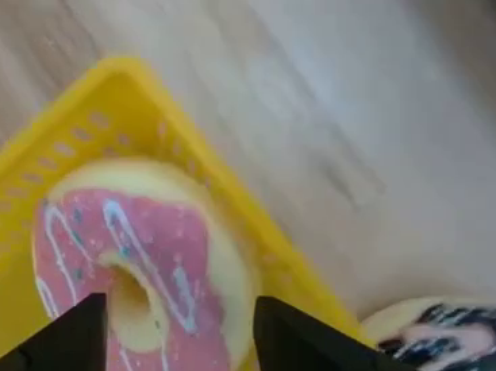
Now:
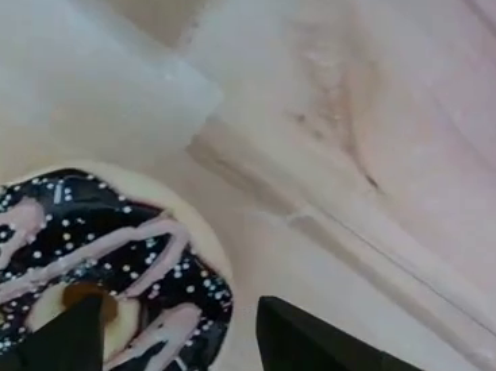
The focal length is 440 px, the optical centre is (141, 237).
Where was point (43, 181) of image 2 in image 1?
[495, 316]
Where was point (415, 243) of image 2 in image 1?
out of view
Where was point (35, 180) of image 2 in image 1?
[486, 312]
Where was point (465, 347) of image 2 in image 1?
out of view
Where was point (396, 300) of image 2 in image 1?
out of view
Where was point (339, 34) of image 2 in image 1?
out of view
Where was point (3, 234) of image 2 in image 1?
[444, 345]
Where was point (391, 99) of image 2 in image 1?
out of view
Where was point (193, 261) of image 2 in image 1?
moved
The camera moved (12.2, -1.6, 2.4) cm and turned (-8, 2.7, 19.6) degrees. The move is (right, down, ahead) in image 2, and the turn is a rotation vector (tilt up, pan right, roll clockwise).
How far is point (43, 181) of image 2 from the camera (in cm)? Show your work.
In image 1: (495, 316)
Lens distortion: too large to triangulate
Estimated depth ≈ 11.0 cm
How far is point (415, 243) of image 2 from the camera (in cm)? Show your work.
In image 1: out of view, so can't triangulate
Estimated depth ≈ 13.5 cm
